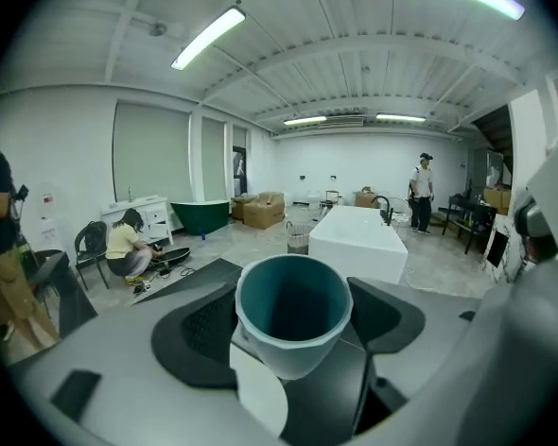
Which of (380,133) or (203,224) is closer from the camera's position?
(203,224)

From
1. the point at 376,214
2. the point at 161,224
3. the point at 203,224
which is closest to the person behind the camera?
the point at 376,214

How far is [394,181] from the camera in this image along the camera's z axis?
3.51 metres

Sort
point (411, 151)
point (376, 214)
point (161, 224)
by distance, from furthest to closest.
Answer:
point (411, 151), point (161, 224), point (376, 214)

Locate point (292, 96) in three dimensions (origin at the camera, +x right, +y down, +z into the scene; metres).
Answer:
(0.270, -2.861, 2.546)

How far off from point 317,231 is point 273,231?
1583mm

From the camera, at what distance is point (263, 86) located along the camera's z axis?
2132mm

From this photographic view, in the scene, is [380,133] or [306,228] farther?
[380,133]

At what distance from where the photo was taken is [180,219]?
7.757 ft

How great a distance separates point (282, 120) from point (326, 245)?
4442 millimetres

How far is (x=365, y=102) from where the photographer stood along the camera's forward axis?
2.16m

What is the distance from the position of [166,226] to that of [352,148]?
517.0cm

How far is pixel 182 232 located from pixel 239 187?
2.29 m

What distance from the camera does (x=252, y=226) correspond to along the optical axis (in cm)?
302.0

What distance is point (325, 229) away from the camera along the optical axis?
1.25 meters

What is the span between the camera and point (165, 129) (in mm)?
2063

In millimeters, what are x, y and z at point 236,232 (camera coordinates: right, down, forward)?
(-807, 194, 2699)

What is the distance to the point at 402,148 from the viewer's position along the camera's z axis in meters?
3.10

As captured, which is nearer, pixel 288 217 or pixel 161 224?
pixel 161 224

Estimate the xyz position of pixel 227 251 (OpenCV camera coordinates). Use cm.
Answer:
(-75.0, 42.3, 202.0)

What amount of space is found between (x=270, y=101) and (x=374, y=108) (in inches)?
101.88

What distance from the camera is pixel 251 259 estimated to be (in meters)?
1.83

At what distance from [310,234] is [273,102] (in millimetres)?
3473
